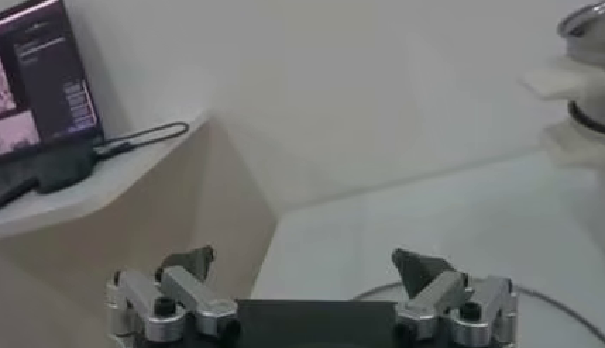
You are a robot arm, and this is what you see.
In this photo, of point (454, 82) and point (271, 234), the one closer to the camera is point (454, 82).
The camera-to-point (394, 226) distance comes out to 25.0in.
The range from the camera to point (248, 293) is 34.5in.
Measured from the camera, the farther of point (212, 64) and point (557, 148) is point (212, 64).
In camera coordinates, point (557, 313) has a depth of 16.3in.
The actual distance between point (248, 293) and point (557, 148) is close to 24.4in.
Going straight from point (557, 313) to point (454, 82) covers 14.8in.
